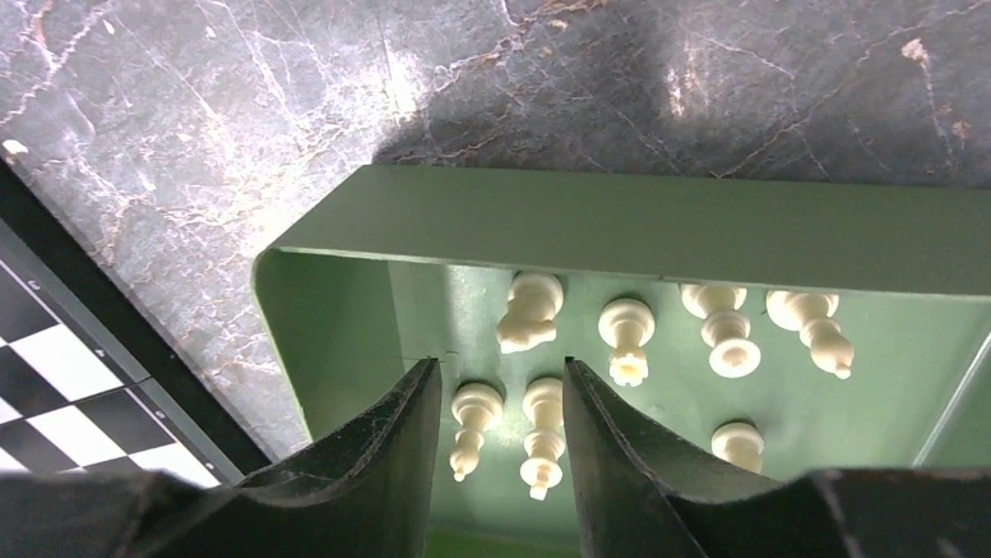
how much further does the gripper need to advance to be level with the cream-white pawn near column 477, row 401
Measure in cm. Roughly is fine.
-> 2cm
